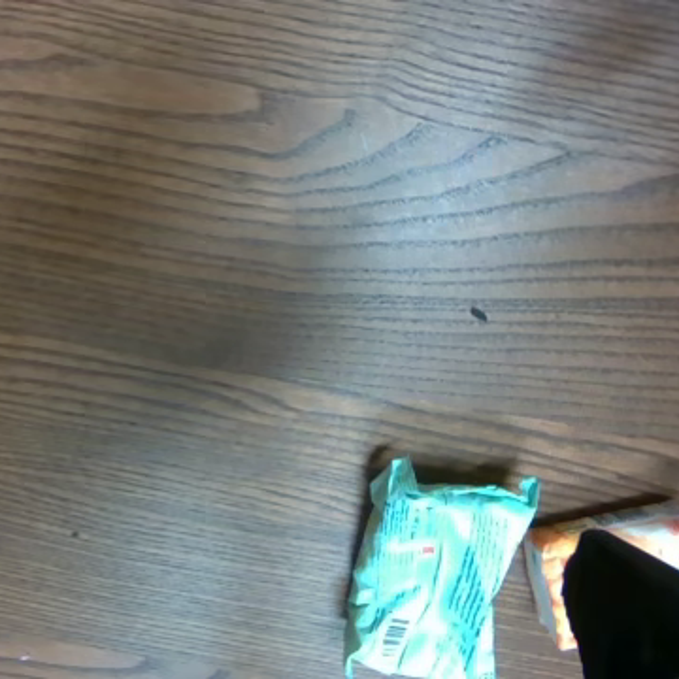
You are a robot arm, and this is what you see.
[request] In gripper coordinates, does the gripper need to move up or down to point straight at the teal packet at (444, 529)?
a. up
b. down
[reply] b
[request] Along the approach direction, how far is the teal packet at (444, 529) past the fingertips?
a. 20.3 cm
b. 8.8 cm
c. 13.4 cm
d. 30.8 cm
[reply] c
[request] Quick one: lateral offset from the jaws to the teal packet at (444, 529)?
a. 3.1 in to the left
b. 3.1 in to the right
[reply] b
